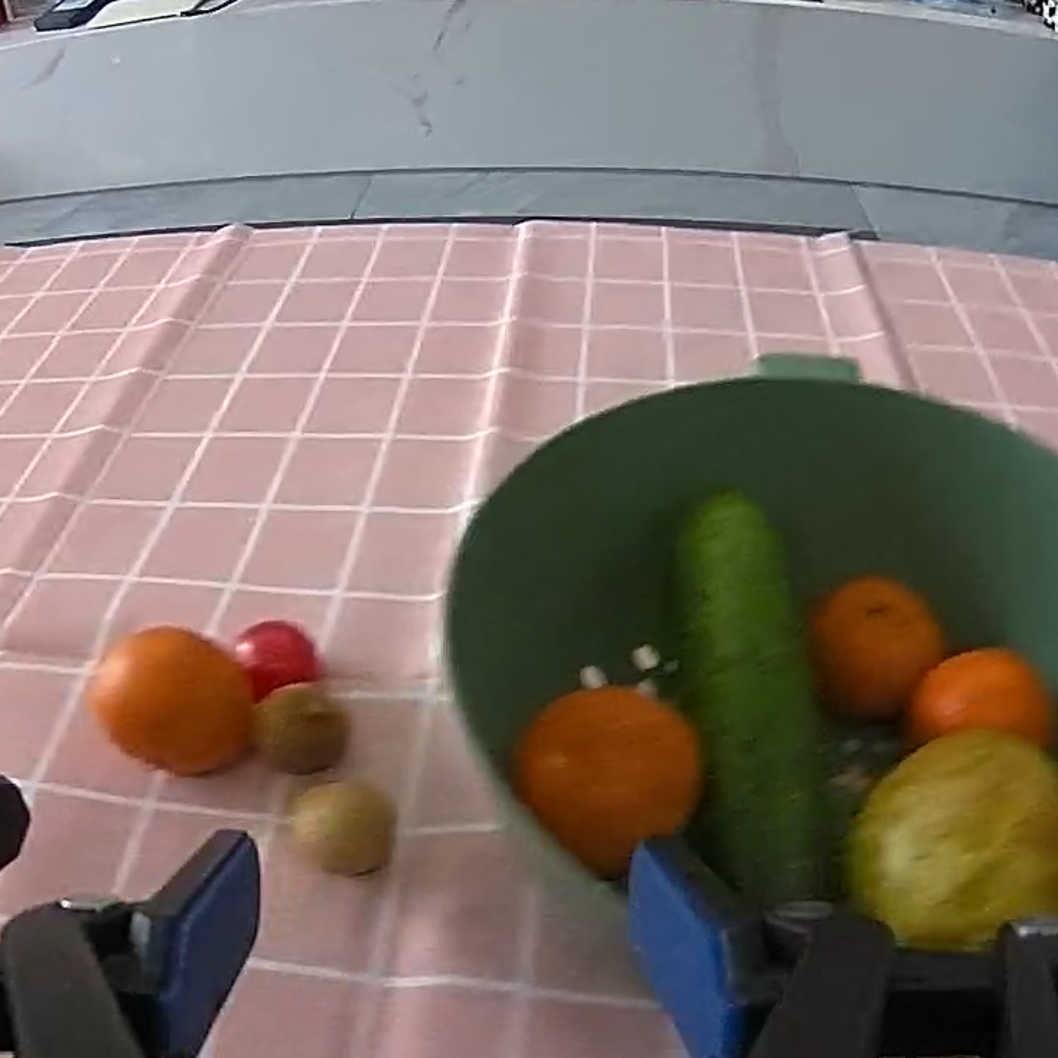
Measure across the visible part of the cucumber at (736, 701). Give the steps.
Actual size: about 3.3 cm
Edge pixels: (686, 705), (814, 695)
Size in the image = sqrt((814 - 686)^2 + (705 - 695)^2) = 128 px
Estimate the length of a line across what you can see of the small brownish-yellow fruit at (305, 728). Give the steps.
Actual size: about 2.7 cm
Edge pixels: (254, 741), (347, 718)
Size in the image = sqrt((347 - 254)^2 + (741 - 718)^2) = 96 px
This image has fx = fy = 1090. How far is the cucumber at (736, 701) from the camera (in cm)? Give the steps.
Depth = focal length * actual size / size in the image = 1090 * 3.3 / 128 = 28.1 cm
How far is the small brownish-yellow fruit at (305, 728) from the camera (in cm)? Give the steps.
Depth = focal length * actual size / size in the image = 1090 * 2.7 / 96 = 30.7 cm
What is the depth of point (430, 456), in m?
0.418
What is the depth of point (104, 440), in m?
0.441
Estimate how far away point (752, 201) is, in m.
1.538
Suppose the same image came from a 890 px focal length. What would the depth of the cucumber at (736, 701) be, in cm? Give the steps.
Depth = focal length * actual size / size in the image = 890 * 3.3 / 128 = 22.9 cm
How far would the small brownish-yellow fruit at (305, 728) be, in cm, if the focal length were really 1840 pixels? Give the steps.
Depth = focal length * actual size / size in the image = 1840 * 2.7 / 96 = 51.8 cm
